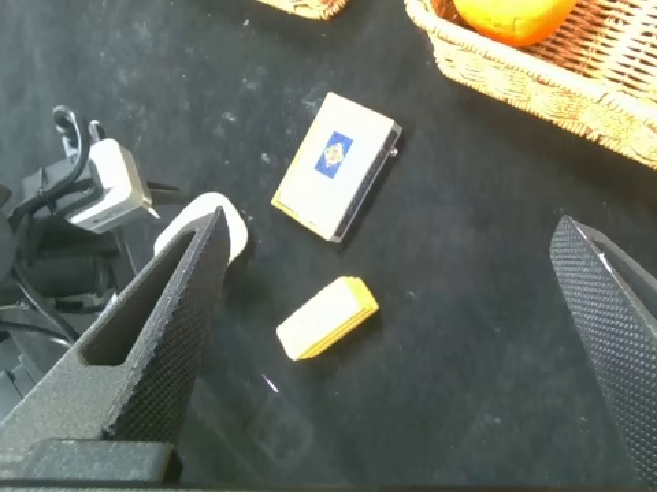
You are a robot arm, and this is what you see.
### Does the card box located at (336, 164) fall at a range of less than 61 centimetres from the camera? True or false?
True.

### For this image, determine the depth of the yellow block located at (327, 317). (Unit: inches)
11.9 inches.

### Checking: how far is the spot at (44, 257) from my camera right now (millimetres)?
278 millimetres.

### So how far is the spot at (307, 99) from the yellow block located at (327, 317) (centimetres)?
18.5 centimetres.

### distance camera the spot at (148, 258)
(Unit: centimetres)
43.5 centimetres.

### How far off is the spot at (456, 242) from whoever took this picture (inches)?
11.7 inches.

